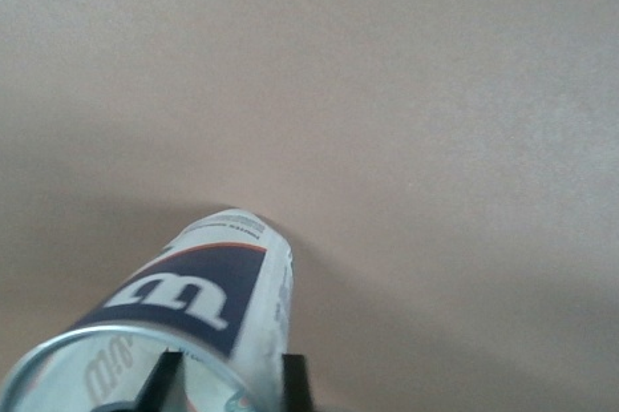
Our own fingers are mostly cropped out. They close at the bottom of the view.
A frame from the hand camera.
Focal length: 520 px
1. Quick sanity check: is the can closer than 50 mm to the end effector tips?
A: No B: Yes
B
